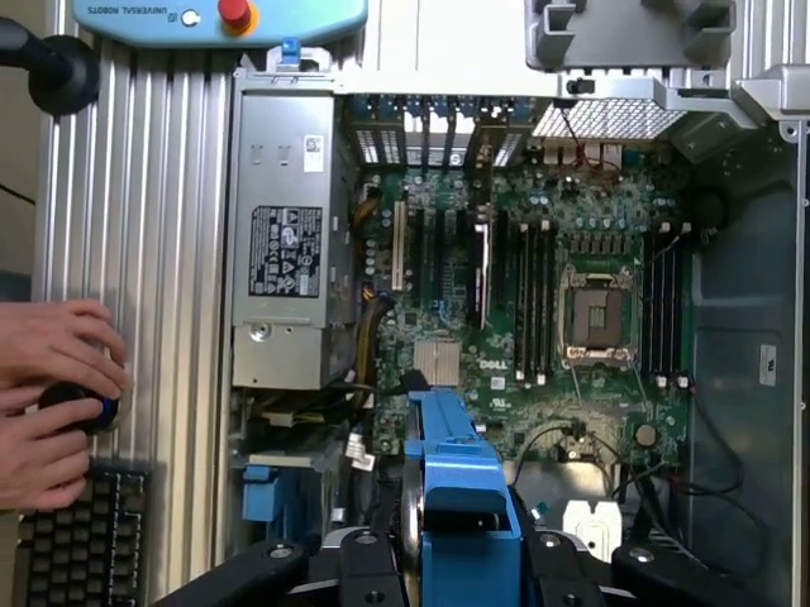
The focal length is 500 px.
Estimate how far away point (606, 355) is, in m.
0.485
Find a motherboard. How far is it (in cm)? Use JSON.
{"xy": [556, 290], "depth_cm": 49.1}
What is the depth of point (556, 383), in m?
0.493
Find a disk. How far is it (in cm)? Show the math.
Pixel: (454, 467)
Endpoints: (423, 503), (509, 493)
Apparent span = sqrt((509 - 423)**2 + (503 - 493)**2) = 87 px
Physical span ~ 1.8 cm
Depth = focal length * physical span / apparent span = 500 * 1.8 / 87 = 10.3 cm
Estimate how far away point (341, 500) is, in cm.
42.1
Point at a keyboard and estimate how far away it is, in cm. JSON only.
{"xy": [75, 544], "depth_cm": 49.3}
